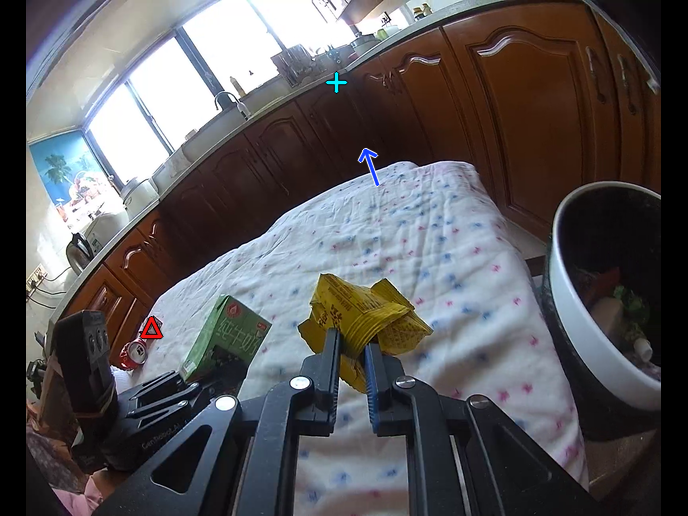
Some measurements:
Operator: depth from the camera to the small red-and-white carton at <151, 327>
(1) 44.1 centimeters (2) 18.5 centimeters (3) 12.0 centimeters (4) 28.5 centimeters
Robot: 1
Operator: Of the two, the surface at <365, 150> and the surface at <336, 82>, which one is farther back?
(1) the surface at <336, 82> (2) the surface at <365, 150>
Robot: 2
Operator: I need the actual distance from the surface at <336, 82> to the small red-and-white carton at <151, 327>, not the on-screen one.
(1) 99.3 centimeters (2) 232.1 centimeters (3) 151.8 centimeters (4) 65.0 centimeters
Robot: 3
